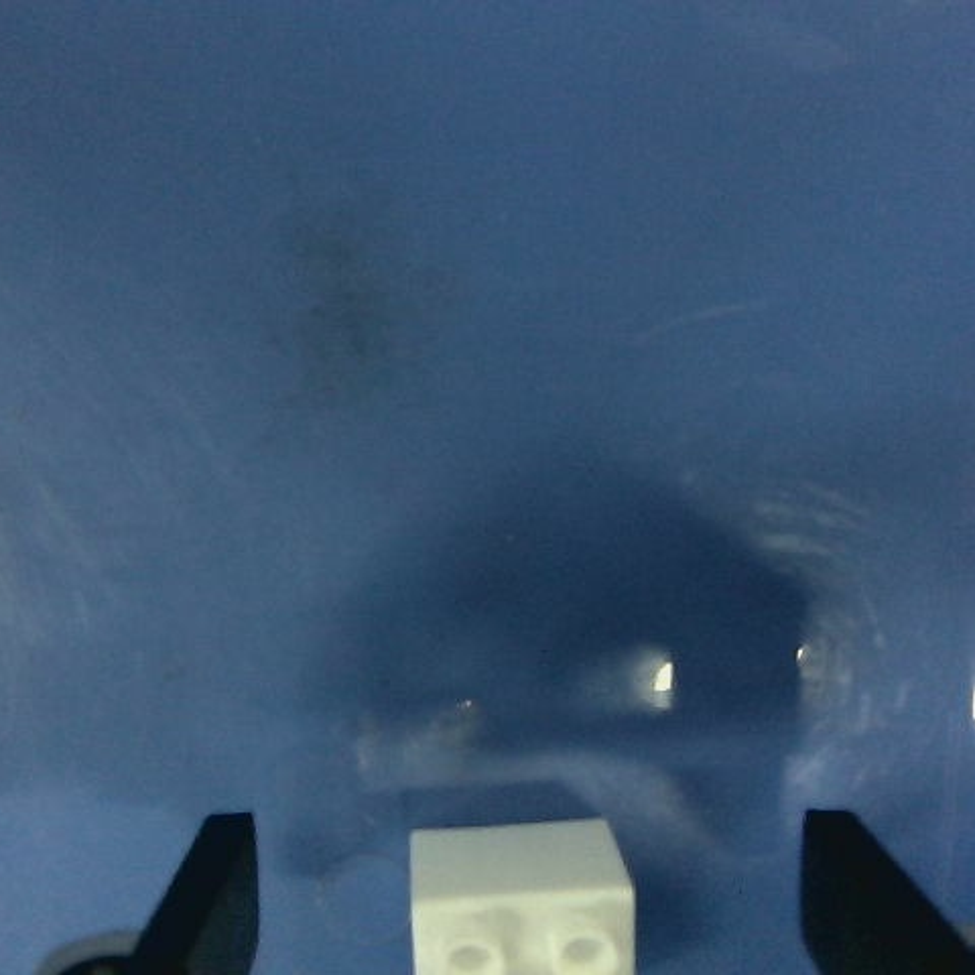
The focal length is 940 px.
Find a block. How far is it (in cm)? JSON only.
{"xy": [533, 898], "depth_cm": 13.8}
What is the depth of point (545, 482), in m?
0.145
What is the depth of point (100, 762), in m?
0.150
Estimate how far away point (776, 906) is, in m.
0.162
